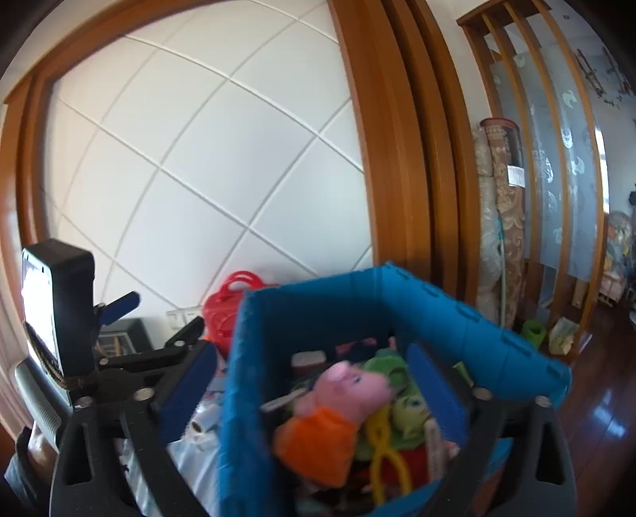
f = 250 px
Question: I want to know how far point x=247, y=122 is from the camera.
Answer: 0.729 m

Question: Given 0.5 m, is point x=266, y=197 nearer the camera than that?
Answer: no

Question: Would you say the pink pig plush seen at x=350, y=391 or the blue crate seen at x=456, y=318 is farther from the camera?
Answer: the blue crate

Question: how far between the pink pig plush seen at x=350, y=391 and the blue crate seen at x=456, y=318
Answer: 0.236 m

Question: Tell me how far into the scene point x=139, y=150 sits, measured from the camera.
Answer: 0.668 m

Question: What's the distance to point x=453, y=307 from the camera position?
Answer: 0.392 m

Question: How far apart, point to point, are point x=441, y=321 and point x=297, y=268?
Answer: 0.590 m

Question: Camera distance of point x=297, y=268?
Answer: 0.915 m

